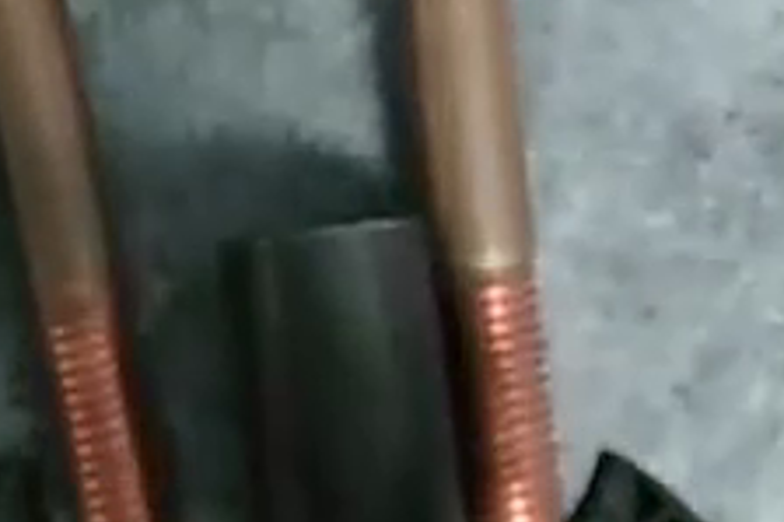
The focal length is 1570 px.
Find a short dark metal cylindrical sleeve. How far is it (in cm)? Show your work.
Pixel: (362, 509)
Edges: (256, 442), (451, 422)
Span in pixels = sqrt((451 - 256)**2 + (442 - 422)**2) = 196 px
Physical span ~ 1.6 cm
Distance from the camera = focal length * physical span / span in pixels = 1570 * 1.6 / 196 = 12.8 cm
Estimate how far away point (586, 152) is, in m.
0.143
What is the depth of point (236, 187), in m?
0.145
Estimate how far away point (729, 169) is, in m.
0.142
